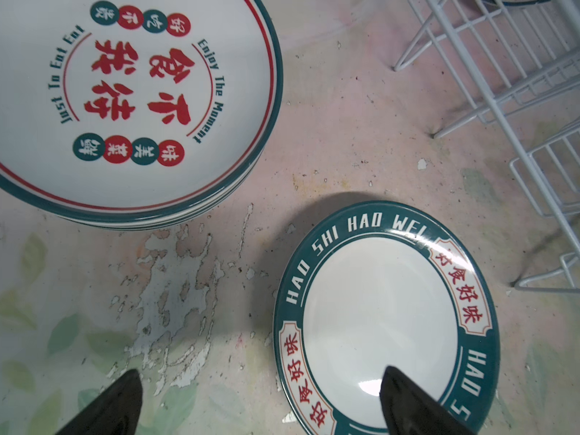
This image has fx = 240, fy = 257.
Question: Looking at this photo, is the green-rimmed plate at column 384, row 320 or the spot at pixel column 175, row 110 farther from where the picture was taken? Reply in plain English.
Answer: Between the green-rimmed plate at column 384, row 320 and the spot at pixel column 175, row 110, the greater distance from the camera belongs to the green-rimmed plate at column 384, row 320.

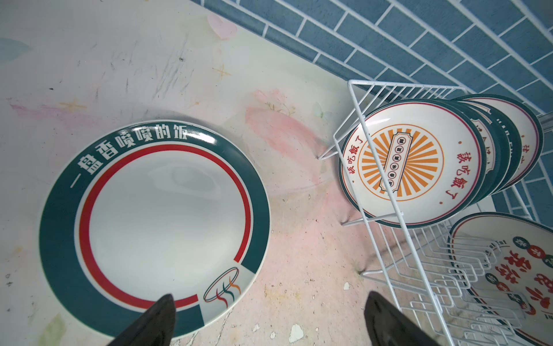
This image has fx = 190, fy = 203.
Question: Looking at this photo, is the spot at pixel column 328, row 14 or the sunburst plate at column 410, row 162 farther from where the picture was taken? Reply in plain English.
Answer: Between the spot at pixel column 328, row 14 and the sunburst plate at column 410, row 162, the greater distance from the camera belongs to the spot at pixel column 328, row 14.

